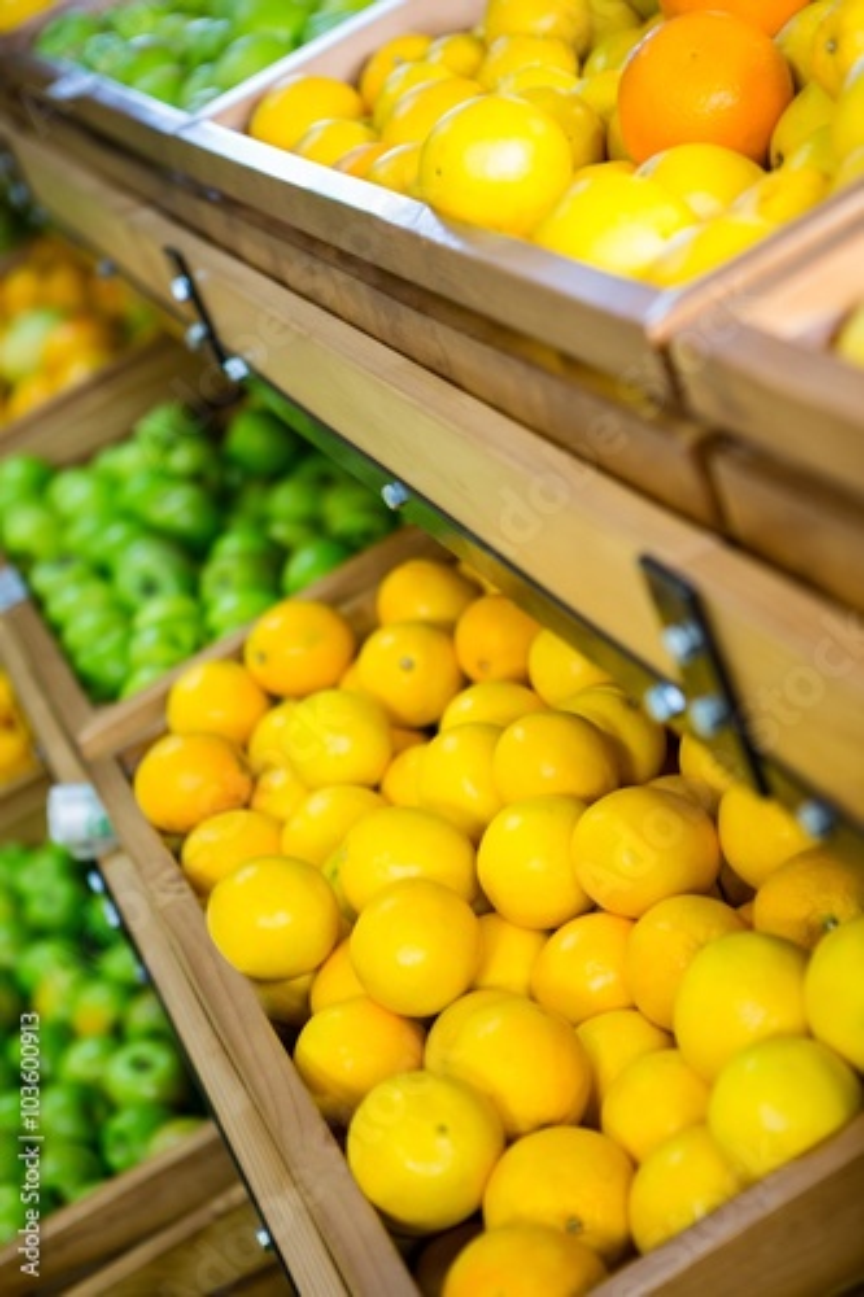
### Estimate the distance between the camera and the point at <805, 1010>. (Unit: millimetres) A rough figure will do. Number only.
1107

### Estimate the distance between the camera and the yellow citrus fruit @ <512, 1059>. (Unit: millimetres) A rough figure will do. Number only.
1184

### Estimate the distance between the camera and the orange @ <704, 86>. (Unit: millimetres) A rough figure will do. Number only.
1138

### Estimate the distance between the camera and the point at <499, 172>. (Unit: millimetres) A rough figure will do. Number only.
1116

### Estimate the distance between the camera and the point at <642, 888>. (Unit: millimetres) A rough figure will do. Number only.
1222

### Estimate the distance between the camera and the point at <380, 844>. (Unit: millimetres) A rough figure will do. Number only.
1318

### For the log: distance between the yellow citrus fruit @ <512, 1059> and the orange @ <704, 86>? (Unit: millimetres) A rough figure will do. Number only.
454

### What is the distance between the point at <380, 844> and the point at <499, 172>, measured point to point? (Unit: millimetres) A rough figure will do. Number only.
375

